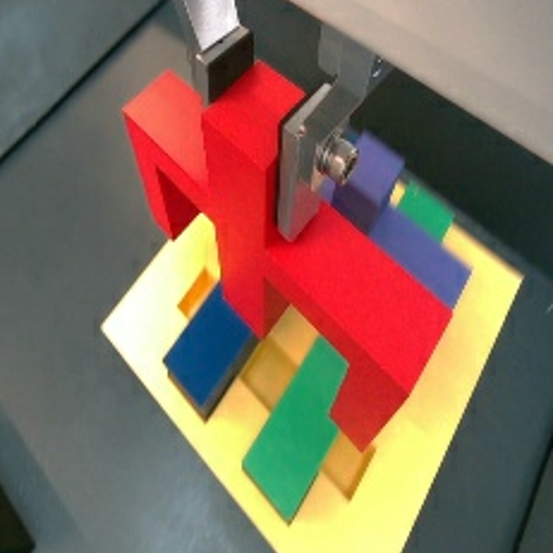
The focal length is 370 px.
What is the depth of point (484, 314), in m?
0.274
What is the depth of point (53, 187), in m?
0.397
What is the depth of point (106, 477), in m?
0.299
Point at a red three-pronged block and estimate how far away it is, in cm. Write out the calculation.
Position in the image: (219, 161)
Edges: (160, 80), (421, 373)
Apparent size = sqrt((421 - 160)**2 + (373 - 80)**2) = 392 px
True size ~ 16.0 cm
Distance from the camera = focal length * true size / apparent size = 370 * 16.0 / 392 = 15.1 cm
